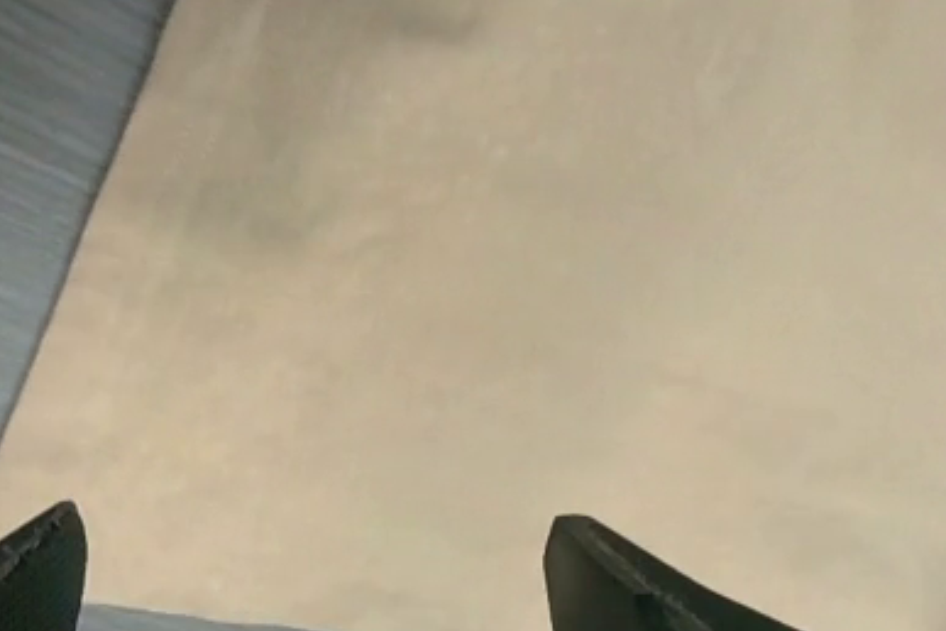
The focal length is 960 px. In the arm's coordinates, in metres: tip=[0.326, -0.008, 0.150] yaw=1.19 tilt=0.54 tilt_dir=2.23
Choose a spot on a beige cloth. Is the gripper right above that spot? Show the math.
Beige cloth: pixel (644, 172)
Going straight down, the gripper lands at: (181, 272)
Offset right in the picture ≈ 0.149 m
Offset up in the picture ≈ 0.022 m
Picture right, in the arm's axes = (cos(yaw), sin(yaw)) = (cos(1.19), sin(1.19)) = (0.372, 0.928)
Picture up, in the arm's axes = (-sin(yaw), cos(yaw)) = (-0.928, 0.372)
Move = offset right × picture right + offset up × picture up = 0.149 × (0.372, 0.928) + 0.022 × (-0.928, 0.372) = (0.035, 0.146) m
New position = tip + move = (0.326, -0.008) + (0.035, 0.146) = (0.361, 0.138) m
Length of the move = √(0.035² + 0.146²) = 0.150 m
Lined up (within 0.02 m)? 0.150 ≥ 0.02, so no
